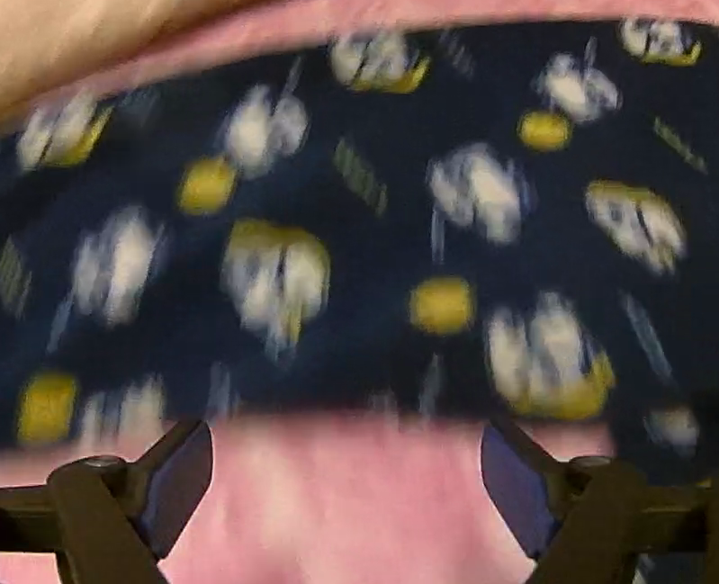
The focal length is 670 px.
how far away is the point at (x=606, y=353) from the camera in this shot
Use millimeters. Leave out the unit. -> 278
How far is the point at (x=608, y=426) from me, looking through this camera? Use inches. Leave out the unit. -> 10.4
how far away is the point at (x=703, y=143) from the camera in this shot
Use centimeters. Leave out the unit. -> 35.6
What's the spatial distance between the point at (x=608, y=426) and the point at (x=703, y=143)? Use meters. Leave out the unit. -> 0.196
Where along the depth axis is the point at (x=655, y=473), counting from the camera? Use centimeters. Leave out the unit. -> 25.4
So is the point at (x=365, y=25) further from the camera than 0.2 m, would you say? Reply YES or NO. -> YES
